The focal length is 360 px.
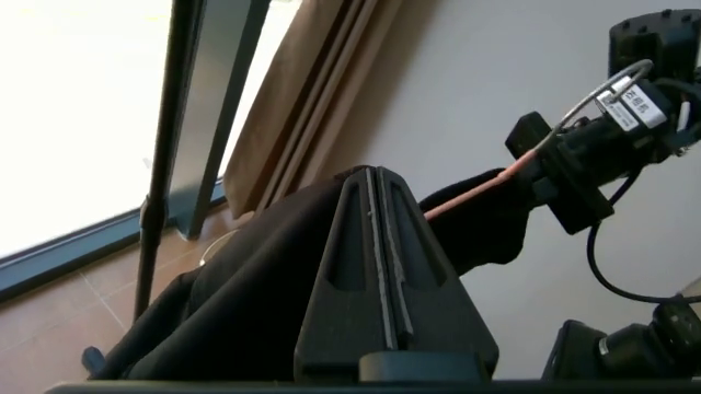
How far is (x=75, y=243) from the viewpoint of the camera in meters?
1.137

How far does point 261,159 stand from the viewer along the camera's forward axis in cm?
126.6

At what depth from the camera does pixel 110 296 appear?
110.6 centimetres

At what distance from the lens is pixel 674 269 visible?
96.8 centimetres

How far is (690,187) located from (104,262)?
1.726m

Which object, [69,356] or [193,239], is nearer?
[69,356]

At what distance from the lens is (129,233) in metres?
1.250

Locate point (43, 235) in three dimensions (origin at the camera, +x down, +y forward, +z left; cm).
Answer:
(12.3, 111.0, 96.4)

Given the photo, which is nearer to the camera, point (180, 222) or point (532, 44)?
point (532, 44)

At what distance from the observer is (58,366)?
926 mm

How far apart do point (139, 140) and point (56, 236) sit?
0.407 meters

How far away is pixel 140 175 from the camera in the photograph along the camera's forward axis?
1.240 m

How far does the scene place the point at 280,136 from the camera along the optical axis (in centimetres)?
121.6

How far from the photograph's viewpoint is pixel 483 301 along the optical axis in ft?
4.306

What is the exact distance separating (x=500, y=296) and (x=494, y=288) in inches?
1.31

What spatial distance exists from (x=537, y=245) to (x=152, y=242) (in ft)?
3.649

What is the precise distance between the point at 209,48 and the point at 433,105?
0.709 m

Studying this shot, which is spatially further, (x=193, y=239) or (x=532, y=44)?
(x=193, y=239)

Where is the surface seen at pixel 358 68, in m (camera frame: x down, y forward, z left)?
(-0.404, 1.103, -0.038)

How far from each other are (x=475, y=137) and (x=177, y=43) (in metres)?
1.015

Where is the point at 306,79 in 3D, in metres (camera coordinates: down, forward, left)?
(-0.366, 1.092, 0.125)
